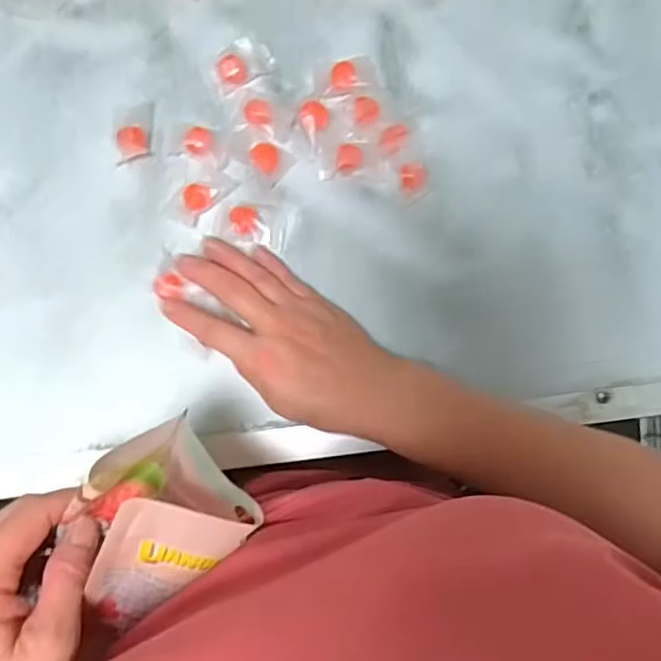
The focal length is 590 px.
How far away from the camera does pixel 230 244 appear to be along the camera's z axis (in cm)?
43.3

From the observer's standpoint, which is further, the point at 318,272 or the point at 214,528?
the point at 318,272

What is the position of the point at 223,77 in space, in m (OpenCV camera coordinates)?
(-0.082, -0.194, 0.451)

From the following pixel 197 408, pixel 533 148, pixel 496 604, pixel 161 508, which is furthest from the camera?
pixel 533 148

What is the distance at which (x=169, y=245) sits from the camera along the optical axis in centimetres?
43.6

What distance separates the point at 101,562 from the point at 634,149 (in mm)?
474

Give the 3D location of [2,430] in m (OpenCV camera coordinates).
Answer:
(-0.230, 0.070, 0.411)

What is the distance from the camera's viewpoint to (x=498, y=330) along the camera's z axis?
1.452 feet

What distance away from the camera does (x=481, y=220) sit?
1.504ft

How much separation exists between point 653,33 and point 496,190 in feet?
0.613

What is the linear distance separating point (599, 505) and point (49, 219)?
421mm

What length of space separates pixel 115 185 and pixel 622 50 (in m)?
0.420

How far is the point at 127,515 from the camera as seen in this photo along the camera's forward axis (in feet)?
0.924

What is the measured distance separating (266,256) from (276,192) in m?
0.054

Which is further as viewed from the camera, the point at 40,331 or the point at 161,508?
the point at 40,331

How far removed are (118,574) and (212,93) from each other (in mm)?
346

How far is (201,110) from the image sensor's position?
0.454 meters

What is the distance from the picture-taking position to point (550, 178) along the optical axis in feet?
1.530

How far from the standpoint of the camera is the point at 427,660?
20.0cm

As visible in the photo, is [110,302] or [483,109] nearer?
[110,302]

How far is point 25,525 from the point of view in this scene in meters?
0.281

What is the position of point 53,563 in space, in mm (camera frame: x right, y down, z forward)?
(-138, 116, 293)

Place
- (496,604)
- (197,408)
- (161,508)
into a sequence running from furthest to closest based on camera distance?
(197,408), (161,508), (496,604)
